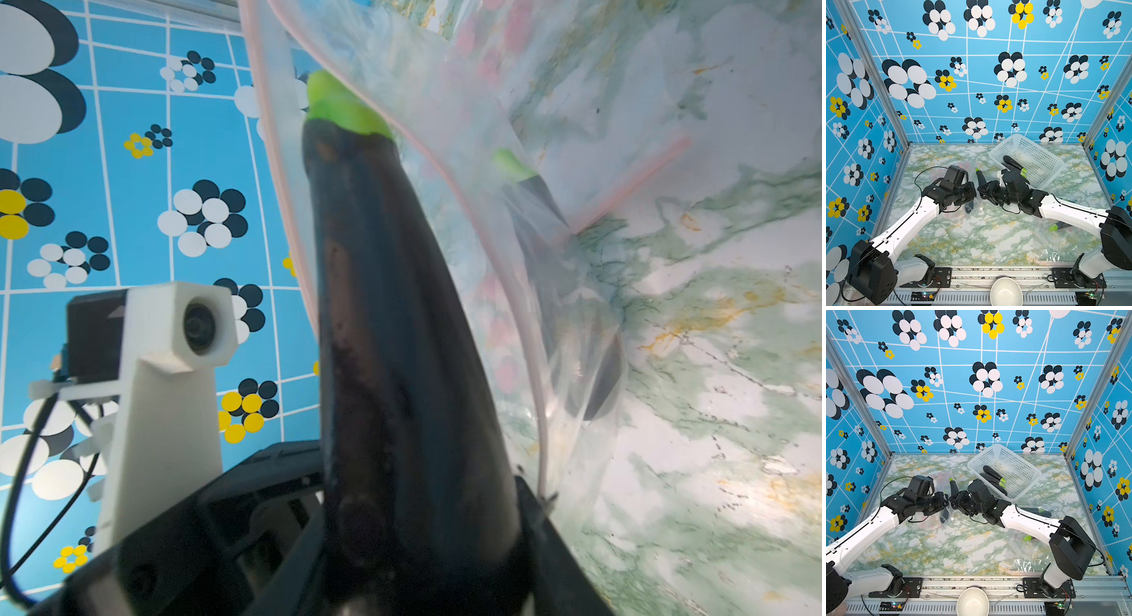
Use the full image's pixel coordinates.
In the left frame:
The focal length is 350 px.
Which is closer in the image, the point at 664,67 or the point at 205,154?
the point at 664,67

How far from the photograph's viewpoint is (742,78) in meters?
0.164

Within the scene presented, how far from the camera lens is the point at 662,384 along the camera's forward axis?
8.26 inches

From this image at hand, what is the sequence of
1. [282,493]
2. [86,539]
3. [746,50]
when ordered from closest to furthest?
[282,493]
[746,50]
[86,539]

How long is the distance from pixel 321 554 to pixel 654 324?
223 mm

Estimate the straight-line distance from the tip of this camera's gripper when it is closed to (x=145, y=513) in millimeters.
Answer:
88

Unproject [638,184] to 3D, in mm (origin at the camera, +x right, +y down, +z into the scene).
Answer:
(141, -71, 210)

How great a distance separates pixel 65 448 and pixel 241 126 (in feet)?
1.557

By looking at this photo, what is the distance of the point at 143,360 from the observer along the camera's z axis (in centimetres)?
11.8

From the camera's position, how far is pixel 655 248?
20.6 centimetres

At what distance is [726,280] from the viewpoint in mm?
177

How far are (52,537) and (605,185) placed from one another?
70.5 centimetres

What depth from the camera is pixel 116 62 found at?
0.463m

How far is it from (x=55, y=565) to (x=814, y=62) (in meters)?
0.795

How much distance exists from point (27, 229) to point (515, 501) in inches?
24.40

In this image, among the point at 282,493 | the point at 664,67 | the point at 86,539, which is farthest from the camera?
the point at 86,539

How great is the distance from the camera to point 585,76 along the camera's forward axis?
233 mm

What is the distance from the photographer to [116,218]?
0.467 m

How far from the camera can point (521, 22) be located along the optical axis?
0.903ft

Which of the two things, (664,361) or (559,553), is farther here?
(664,361)

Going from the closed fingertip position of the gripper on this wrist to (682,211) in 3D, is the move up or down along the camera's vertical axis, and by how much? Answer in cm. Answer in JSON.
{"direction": "up", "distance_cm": 10.0}

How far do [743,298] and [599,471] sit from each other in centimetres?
14.4

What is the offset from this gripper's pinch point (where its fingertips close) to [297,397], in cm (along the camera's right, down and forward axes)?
(-19.1, 9.2, 48.5)

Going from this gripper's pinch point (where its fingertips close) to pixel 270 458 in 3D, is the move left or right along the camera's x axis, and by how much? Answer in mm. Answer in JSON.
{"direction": "left", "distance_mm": 55}

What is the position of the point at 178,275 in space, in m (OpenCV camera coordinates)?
(-0.336, -0.045, 0.501)

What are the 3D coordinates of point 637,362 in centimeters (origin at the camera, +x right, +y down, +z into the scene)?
(14.7, 3.3, 22.2)

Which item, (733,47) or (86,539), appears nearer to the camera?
(733,47)
